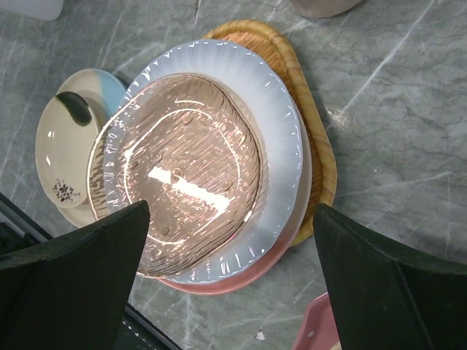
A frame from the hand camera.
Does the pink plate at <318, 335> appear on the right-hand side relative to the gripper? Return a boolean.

true

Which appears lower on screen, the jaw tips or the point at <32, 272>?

In the image, the point at <32, 272> appears lower than the jaw tips.

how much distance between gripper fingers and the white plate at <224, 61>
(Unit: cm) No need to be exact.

Estimated at 11cm.

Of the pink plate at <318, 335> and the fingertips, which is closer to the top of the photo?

The fingertips are closer to the top edge than the pink plate at <318, 335>.

